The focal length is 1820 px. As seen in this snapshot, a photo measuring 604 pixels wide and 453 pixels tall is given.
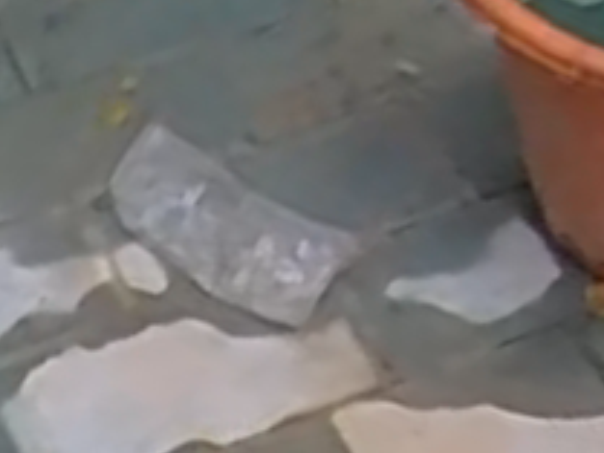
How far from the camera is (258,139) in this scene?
3.437 feet

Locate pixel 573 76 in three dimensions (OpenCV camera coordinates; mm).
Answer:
(125, -69, 830)

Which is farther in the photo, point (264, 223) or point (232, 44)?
point (232, 44)

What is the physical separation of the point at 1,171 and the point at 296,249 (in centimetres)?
18.4

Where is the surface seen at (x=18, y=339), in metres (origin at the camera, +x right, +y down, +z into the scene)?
(-0.146, 0.058, 0.970)

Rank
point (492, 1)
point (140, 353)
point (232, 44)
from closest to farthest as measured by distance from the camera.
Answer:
point (492, 1) < point (140, 353) < point (232, 44)

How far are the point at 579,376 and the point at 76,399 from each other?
9.98 inches

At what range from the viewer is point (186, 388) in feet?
3.08

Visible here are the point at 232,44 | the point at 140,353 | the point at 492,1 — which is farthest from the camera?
the point at 232,44

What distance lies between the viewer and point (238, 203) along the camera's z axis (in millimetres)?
998

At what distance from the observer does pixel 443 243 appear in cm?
100.0

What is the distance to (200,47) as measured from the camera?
1.09m

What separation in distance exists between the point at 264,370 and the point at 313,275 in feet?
0.21

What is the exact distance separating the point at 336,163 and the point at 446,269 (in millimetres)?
98

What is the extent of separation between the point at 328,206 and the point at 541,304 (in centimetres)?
13.3

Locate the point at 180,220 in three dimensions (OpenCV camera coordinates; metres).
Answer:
(-0.065, -0.003, 0.997)

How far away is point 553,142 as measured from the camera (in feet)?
2.93

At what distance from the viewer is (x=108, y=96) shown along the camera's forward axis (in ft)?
3.52

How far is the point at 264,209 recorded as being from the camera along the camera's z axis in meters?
1.00

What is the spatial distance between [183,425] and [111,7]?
36.9 cm

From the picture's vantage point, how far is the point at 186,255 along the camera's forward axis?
0.99 metres

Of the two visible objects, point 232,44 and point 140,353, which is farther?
point 232,44

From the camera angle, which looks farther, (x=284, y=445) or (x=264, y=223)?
(x=264, y=223)
